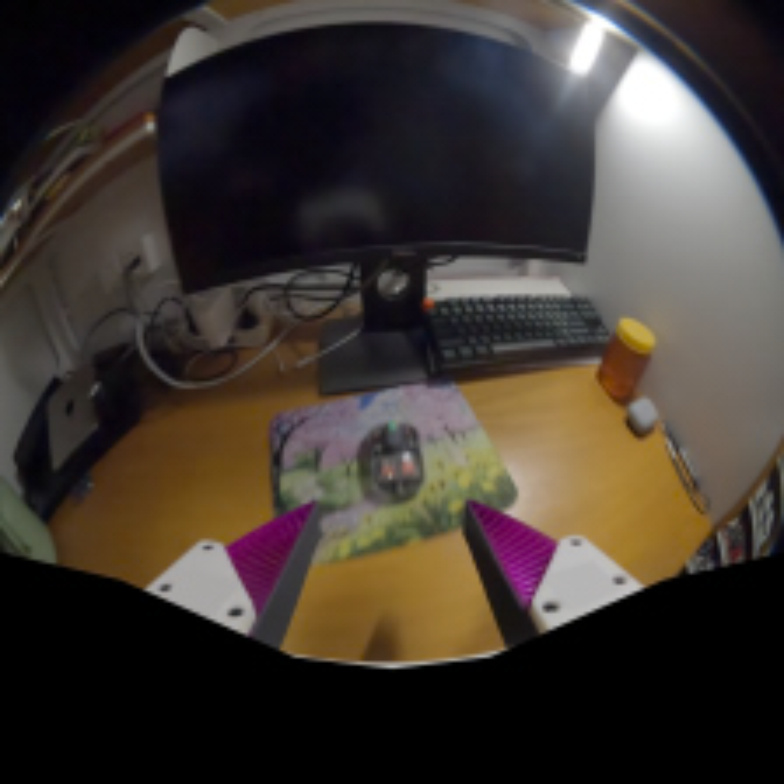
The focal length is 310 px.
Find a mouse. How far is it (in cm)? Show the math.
Location: (393, 460)
Endpoints: (392, 421), (392, 498)
Apparent span = 498 − 421 = 77 px
Physical span ≈ 8.5 cm
Distance = focal length × physical span ÷ apparent span = 310 × 8.5 ÷ 77 = 34.2 cm
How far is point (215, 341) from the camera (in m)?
0.462
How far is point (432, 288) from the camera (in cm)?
53.3
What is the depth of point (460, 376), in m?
0.441
